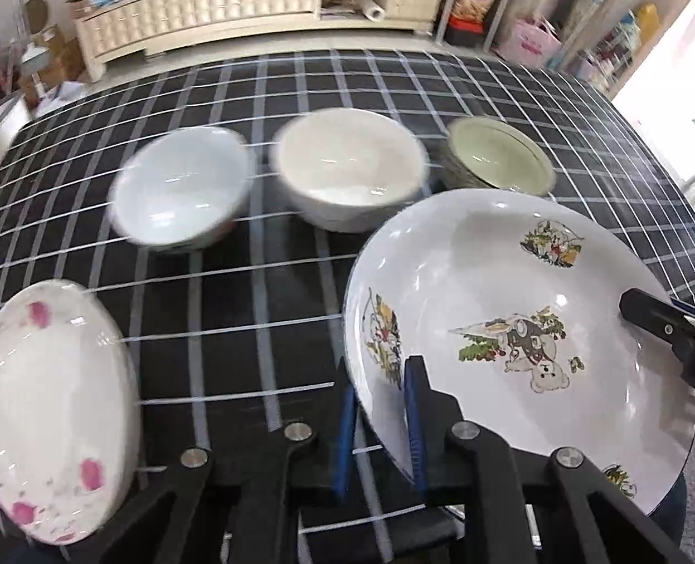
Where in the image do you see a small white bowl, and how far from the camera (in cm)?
(180, 192), 25.0 cm
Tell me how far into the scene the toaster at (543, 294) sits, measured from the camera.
I can't spot any toaster.
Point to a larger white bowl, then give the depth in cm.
(347, 170), 28.1 cm
